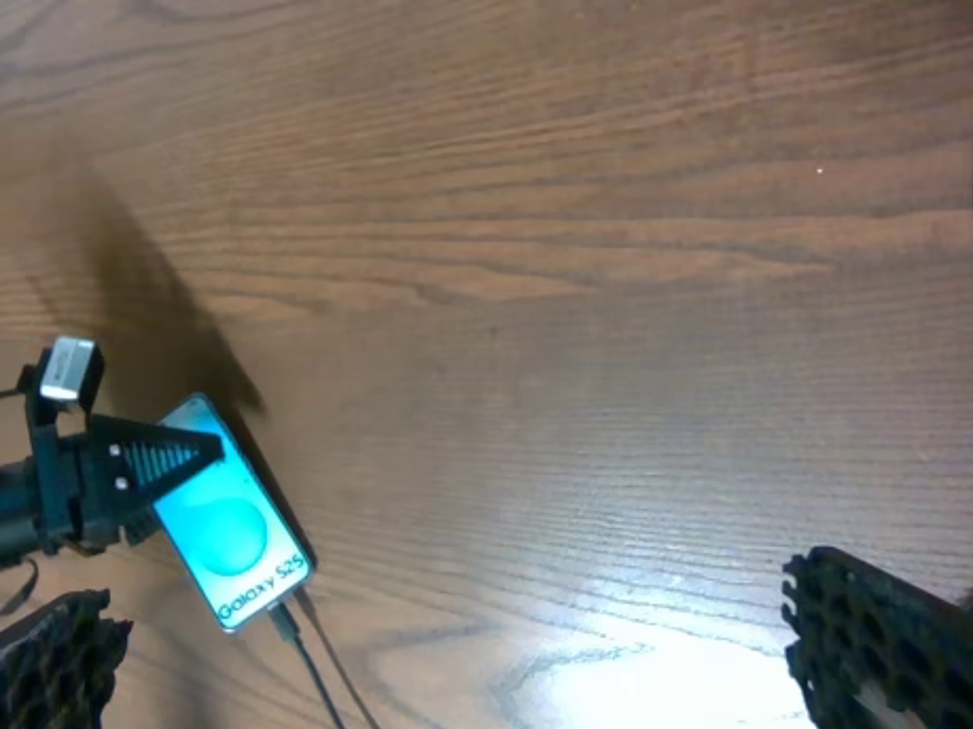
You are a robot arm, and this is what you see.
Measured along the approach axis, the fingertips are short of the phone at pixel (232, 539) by 0.28 metres.
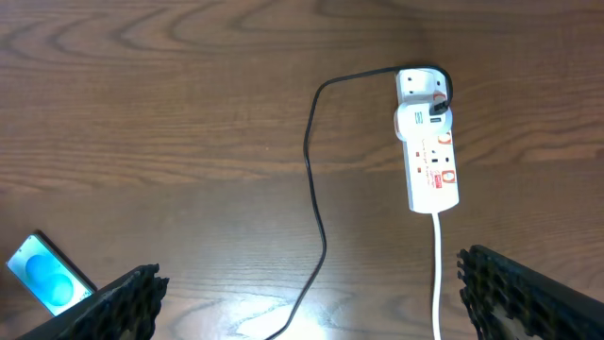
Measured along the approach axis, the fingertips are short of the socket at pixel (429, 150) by 0.33 metres.
